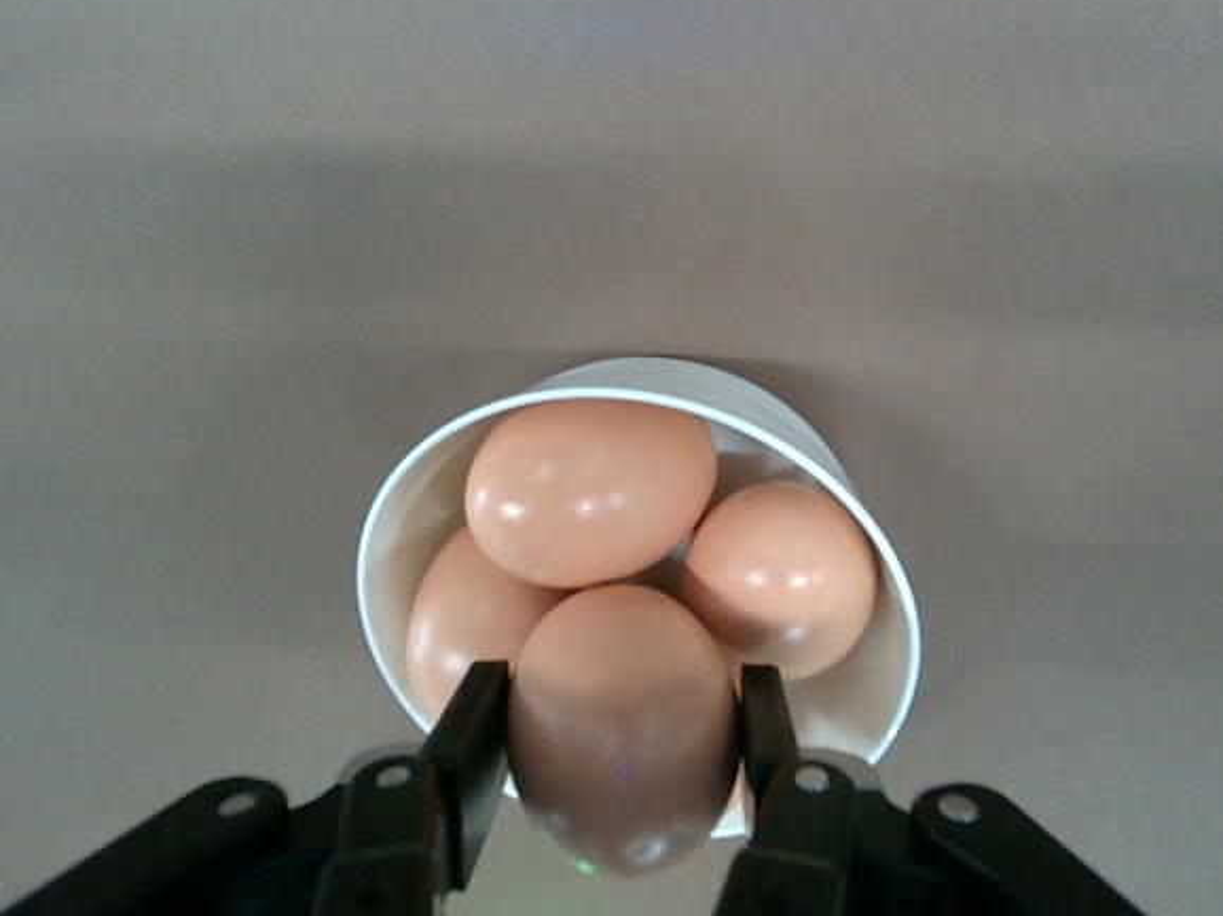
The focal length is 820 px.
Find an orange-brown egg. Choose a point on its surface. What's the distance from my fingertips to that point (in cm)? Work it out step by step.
Where the fingertips would meet: pixel (628, 709), depth ≈ 16.4 cm
Orange-brown egg: pixel (777, 578), depth ≈ 16.3 cm
Ahead = object depth - fingertip depth = 16.3 - 16.4 = -0.1 cm
Right of the fingertips ≈ 3.0 cm
Down from the fingertips ≈ -2.7 cm
Distance = sqrt(ahead^2 + right^2 + down^2) = sqrt((-0.1)^2 + 3.0^2 + (-2.7)^2) = 4.0 cm
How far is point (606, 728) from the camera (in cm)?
14.1
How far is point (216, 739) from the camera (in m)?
0.279
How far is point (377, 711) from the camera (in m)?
0.260
